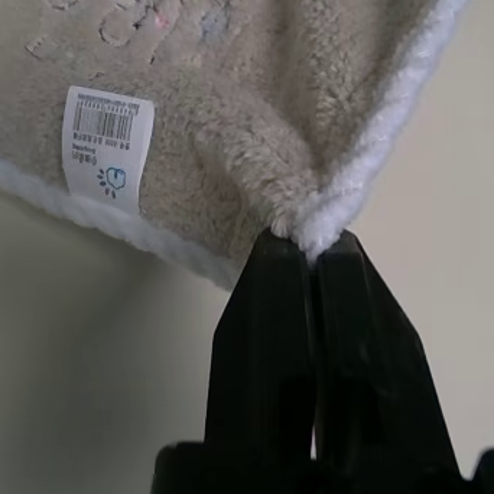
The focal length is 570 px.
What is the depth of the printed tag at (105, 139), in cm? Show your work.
True size ≈ 3.0 cm
Edges: (95, 200), (113, 93)
Size in the image = √((113 − 95)² + (200 − 93)²) = 109 px
Depth = focal length × true size ÷ size in the image = 570 × 3.0 ÷ 109 = 15.7 cm
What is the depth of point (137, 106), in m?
0.155
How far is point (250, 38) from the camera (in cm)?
17.1
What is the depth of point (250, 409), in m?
0.070
